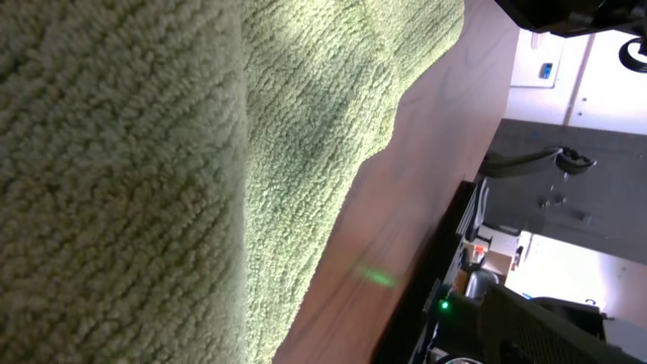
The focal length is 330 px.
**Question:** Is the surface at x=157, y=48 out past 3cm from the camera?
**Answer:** yes

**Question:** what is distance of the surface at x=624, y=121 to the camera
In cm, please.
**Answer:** 279.3cm

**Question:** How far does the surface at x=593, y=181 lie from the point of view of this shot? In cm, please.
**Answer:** 295.7cm

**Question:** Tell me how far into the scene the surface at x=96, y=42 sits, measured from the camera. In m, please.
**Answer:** 0.067m

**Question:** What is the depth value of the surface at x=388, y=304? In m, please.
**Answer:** 0.305m

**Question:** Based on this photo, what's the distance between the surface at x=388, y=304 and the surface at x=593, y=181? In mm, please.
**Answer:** 3565mm

